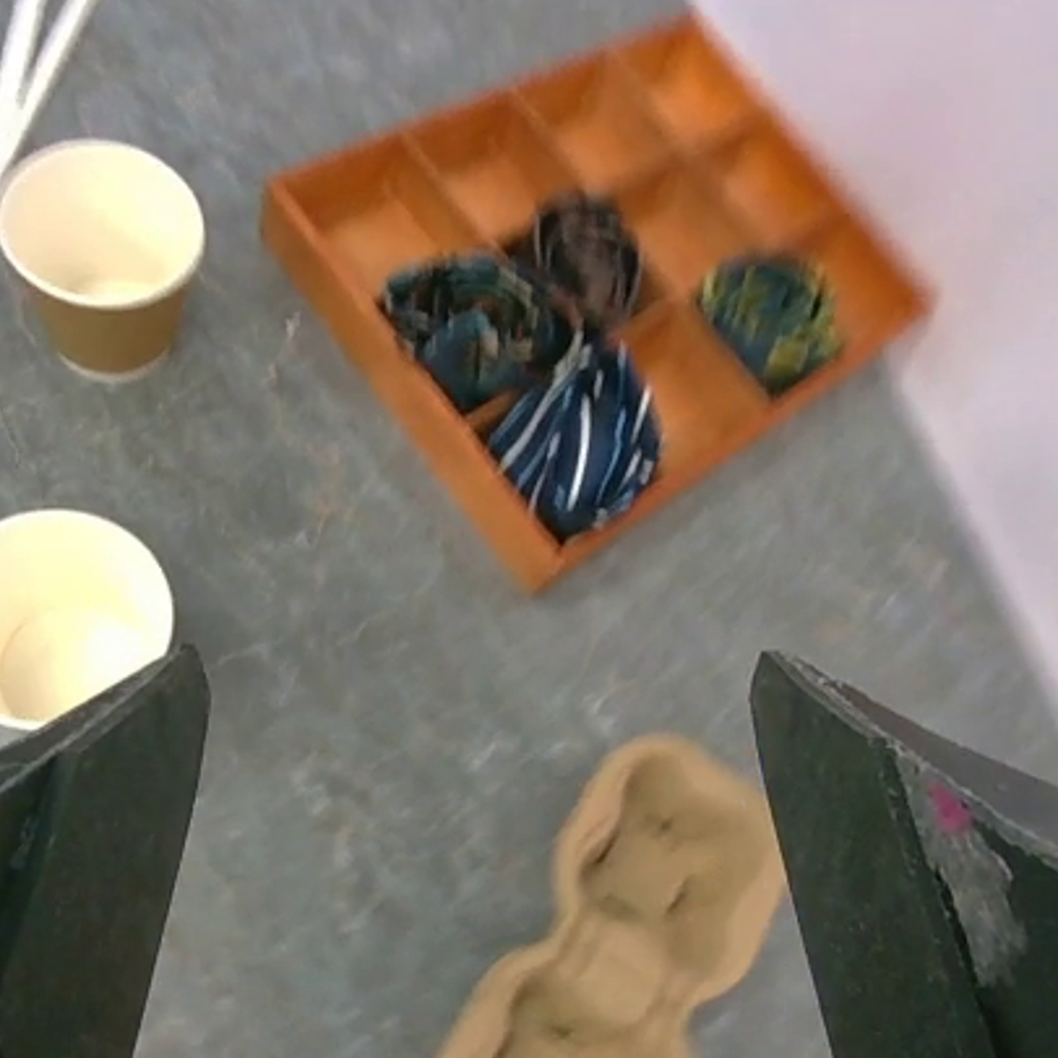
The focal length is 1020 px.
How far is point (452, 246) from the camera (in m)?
0.598
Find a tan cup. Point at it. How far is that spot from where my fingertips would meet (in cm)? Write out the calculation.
Where the fingertips would meet: at (477, 692), depth ≈ 14.9 cm
Tan cup: at (97, 220), depth ≈ 47.4 cm
Forward = object depth - fingertip depth = 47.4 - 14.9 = 32.5 cm
Right of the fingertips ≈ -18.2 cm
Down from the fingertips ≈ -17.5 cm
Distance = sqrt(forward^2 + right^2 + down^2) = sqrt(32.5^2 + (-18.2)^2 + (-17.5)^2) = 41.2 cm
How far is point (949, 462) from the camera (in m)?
0.678
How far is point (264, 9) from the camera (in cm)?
64.9
